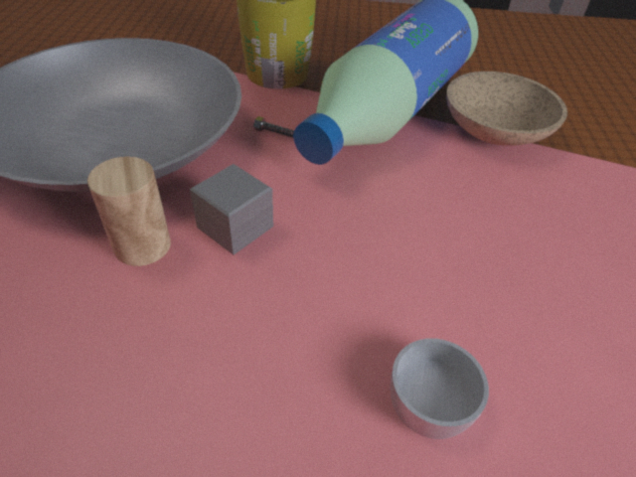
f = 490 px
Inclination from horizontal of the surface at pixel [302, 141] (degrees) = 90 degrees
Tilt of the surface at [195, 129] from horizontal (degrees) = 26 degrees
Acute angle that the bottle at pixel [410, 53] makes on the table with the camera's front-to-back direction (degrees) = 30 degrees
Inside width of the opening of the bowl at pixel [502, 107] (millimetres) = 82 millimetres
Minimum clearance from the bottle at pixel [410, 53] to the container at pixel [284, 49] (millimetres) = 46 millimetres
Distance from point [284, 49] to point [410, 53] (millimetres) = 107 millimetres
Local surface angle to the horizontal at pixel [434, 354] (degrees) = 84 degrees
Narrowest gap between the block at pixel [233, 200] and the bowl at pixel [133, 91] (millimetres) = 20 millimetres
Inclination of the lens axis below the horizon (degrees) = 46 degrees
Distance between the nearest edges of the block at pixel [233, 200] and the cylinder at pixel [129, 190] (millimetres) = 17 millimetres
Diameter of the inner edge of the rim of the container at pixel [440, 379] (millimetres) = 38 millimetres
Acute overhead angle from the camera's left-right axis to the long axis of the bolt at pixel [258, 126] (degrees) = 24 degrees
